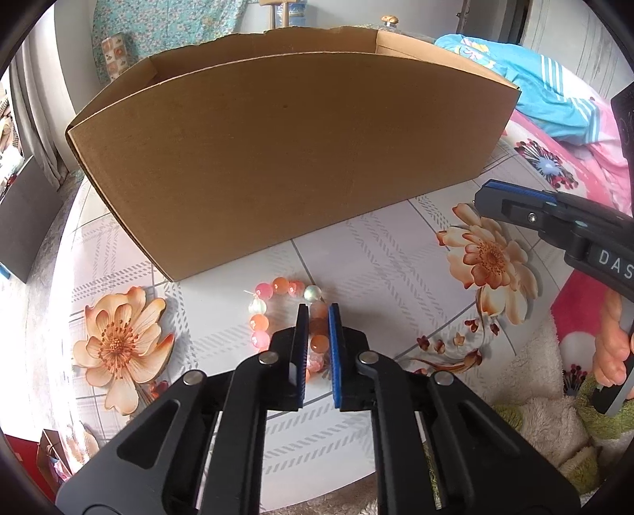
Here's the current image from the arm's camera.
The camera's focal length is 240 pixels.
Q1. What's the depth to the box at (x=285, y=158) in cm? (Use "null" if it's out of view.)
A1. 10.2 centimeters.

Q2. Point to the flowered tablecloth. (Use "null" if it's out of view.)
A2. (x=396, y=277)

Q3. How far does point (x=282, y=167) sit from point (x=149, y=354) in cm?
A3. 12.9 centimeters.

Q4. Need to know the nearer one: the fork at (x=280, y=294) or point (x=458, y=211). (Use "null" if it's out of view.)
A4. null

